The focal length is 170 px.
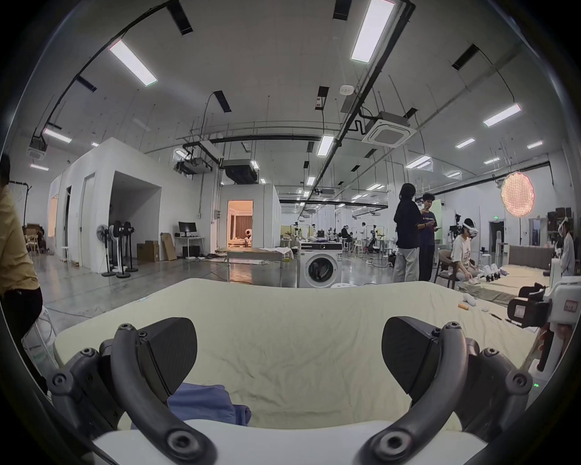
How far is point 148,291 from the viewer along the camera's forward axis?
6.727 feet

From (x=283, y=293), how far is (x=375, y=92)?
603.5 cm

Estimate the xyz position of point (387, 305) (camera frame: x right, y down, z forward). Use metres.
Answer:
(0.532, 0.398, 0.802)

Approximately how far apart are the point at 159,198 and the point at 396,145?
22.910 ft

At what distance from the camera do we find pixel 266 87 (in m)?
4.042

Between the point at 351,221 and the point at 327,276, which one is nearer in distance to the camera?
the point at 327,276

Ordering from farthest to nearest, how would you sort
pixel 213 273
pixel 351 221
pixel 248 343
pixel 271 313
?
1. pixel 351 221
2. pixel 213 273
3. pixel 271 313
4. pixel 248 343

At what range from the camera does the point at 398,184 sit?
259.52 inches

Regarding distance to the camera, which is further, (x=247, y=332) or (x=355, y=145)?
(x=355, y=145)

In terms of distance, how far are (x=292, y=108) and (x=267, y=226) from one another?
4733 millimetres

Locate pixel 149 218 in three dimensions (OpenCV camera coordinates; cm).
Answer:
(-449.5, -44.3, 436.1)

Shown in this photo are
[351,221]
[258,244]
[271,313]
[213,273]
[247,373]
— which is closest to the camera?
[247,373]

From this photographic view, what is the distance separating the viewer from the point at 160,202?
443.8cm

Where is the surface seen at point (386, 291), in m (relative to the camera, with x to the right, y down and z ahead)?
(0.661, 0.401, 1.033)

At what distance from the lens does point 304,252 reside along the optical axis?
90.88 inches

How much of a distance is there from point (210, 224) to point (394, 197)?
7856mm

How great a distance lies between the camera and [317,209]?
28.014 ft

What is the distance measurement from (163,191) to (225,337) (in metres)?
5.827

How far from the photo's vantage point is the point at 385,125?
9.628 ft

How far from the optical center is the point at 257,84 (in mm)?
3899

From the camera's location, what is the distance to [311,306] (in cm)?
85.4

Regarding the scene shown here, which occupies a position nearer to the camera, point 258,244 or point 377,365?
point 377,365

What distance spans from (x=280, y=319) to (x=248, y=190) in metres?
7.149
